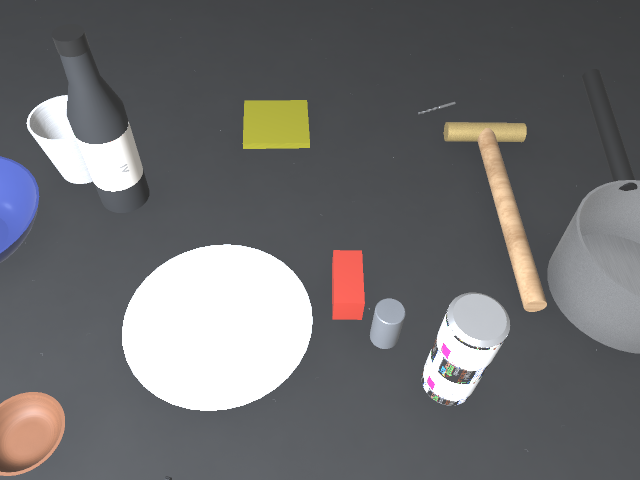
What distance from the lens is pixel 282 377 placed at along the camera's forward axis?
1.817 ft

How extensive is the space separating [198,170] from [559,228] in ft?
1.552

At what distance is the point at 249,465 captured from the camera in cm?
52.5

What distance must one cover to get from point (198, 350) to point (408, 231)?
291 mm

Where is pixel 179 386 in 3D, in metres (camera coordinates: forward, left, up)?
(0.555, 0.138, -0.144)

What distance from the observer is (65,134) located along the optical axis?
0.737 metres

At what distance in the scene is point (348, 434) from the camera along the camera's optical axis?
0.546 m

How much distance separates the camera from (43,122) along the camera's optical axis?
0.705 m

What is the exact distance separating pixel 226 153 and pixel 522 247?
1.324 ft

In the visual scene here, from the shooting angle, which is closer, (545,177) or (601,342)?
(601,342)

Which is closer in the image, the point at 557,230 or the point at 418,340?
the point at 418,340

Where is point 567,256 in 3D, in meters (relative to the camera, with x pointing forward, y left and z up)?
(0.610, -0.267, -0.018)

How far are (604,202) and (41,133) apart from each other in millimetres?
683

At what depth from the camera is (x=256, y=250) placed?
2.120 feet

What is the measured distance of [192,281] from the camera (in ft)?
2.087

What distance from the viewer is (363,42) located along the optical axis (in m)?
0.949

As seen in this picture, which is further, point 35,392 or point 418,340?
point 418,340
